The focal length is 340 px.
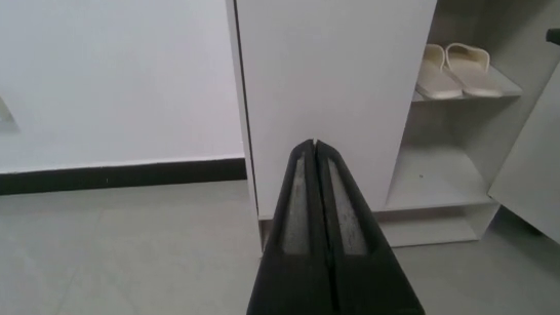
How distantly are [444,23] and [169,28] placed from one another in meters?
0.57

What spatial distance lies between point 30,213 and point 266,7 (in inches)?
31.92

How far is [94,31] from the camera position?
2.155 feet

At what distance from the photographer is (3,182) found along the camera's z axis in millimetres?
833

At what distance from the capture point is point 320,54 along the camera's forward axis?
1.436 ft

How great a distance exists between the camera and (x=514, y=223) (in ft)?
2.60

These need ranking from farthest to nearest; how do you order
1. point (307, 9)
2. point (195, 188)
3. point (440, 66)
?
point (195, 188) → point (440, 66) → point (307, 9)

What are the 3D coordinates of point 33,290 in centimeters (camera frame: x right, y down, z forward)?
(-52.0, 28.1, 69.5)

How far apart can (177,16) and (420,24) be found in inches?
17.78

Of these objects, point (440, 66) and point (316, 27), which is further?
point (440, 66)

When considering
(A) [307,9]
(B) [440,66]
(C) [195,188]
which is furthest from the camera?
(C) [195,188]

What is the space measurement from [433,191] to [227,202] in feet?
1.58

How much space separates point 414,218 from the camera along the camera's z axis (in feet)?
2.58

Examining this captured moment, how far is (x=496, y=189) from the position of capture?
641mm

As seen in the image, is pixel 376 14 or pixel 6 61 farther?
pixel 6 61

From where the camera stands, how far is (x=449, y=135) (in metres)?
0.81

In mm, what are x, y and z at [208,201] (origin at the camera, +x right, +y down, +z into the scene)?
(-181, 112, 843)

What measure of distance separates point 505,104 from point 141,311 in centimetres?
81.7

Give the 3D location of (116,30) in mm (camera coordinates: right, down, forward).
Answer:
(-320, -249, 658)

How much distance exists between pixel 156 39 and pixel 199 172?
33.6 centimetres

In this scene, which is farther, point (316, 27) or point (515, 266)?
point (515, 266)

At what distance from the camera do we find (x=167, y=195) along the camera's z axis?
860mm

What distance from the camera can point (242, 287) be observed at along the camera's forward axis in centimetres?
68.7
